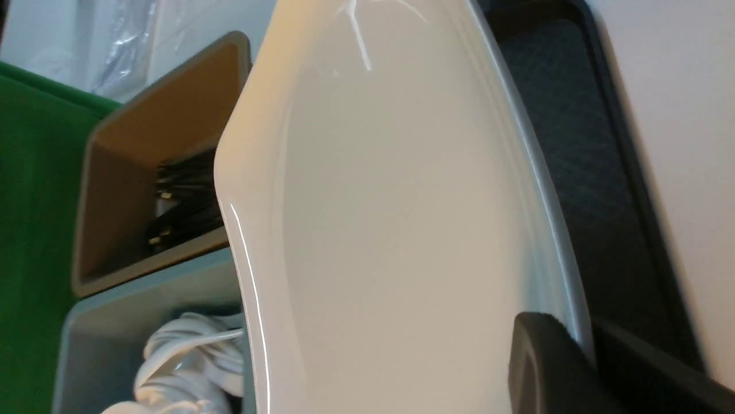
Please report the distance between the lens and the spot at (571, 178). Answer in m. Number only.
0.377
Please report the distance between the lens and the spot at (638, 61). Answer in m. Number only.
0.373
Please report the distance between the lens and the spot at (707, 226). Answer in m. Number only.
0.320
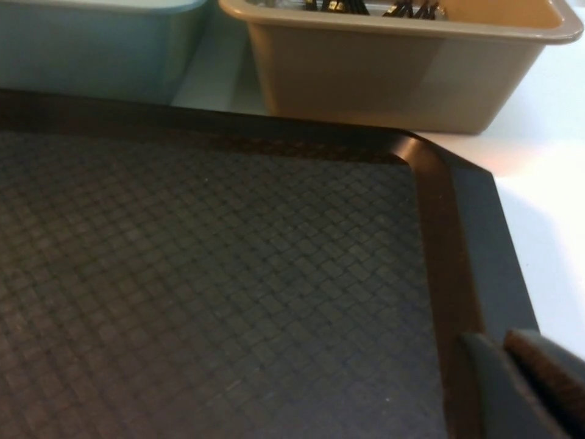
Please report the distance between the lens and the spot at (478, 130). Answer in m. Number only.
0.414
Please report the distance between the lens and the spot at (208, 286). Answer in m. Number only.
0.286
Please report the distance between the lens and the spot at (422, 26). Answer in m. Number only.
0.335
